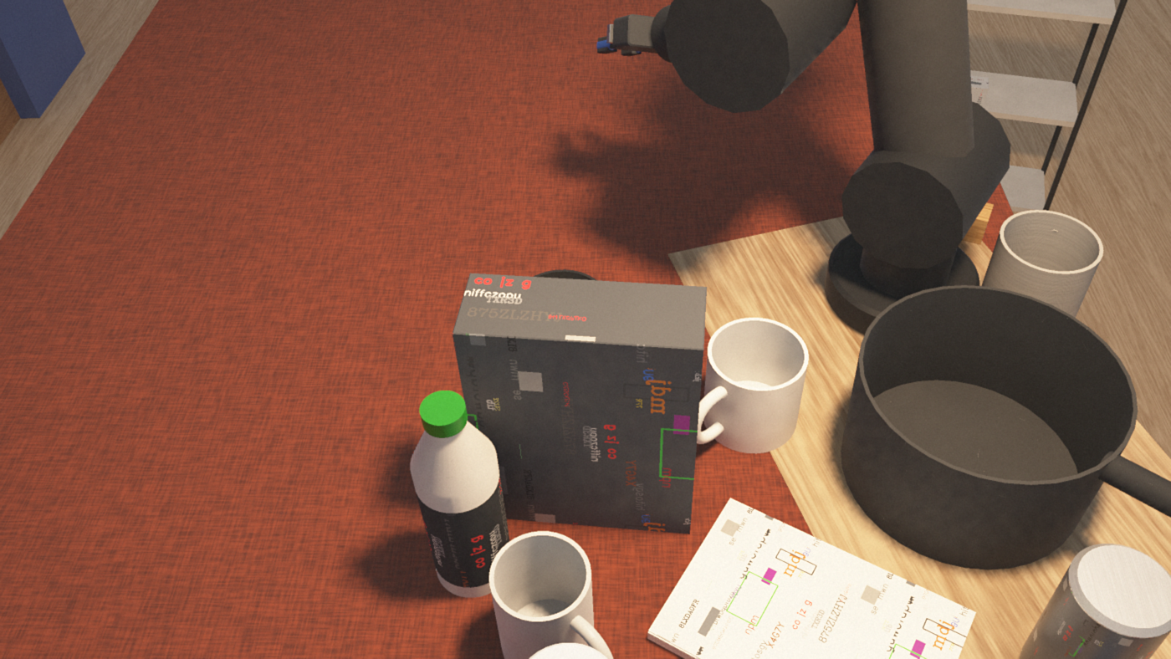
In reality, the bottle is 5.7 cm wide.
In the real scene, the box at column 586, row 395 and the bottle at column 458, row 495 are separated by 11.0 cm, point to point.
